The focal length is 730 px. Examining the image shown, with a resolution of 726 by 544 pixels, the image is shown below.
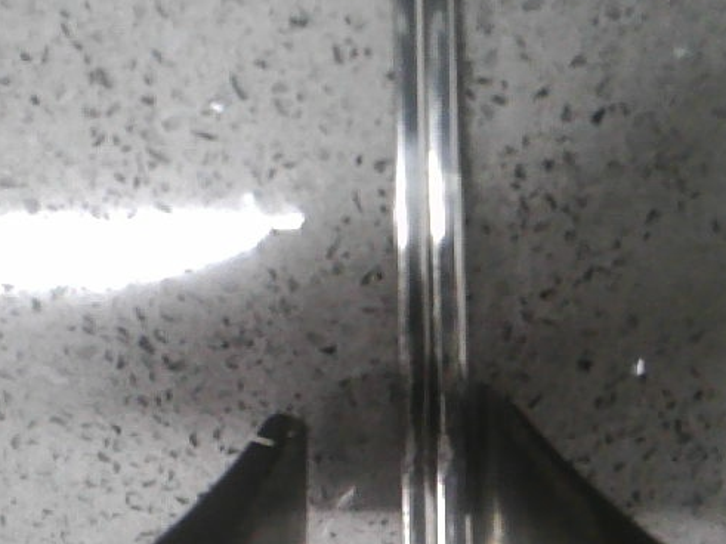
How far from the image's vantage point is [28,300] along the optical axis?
0.404 ft

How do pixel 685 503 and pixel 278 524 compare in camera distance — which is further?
pixel 685 503

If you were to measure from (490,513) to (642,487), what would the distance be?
0.127 ft

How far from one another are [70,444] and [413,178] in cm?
7.6

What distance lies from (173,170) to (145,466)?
0.053 metres

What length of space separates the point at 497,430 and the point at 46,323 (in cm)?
7.6

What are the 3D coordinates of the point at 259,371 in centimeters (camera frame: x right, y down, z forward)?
(-1.8, 1.7, 12.5)

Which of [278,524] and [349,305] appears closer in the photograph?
[278,524]

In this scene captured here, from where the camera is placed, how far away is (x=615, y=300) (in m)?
0.120

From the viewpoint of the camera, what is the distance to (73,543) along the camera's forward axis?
0.135 meters

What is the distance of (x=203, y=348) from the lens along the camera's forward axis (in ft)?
0.408

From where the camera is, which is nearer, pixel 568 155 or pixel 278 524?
pixel 278 524

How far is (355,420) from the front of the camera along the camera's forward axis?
0.417 feet

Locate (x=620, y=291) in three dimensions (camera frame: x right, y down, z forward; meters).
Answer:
(0.042, 0.003, 0.119)

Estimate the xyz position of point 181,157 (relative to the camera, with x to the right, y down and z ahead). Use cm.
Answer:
(-2.9, -1.8, 11.6)

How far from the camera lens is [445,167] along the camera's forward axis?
0.114 m

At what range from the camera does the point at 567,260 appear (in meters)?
0.118

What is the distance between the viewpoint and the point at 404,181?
0.378ft

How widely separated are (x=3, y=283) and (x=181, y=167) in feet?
0.118

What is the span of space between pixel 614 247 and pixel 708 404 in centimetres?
3.3

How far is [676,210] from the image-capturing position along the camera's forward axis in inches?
4.54
